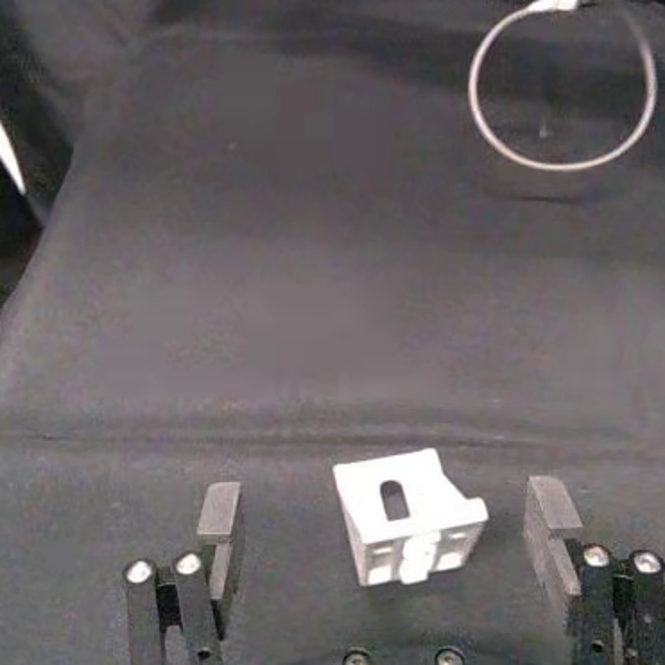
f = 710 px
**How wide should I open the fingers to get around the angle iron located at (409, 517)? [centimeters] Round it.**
~4 centimeters

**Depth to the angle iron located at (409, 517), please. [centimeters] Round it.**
~20 centimeters

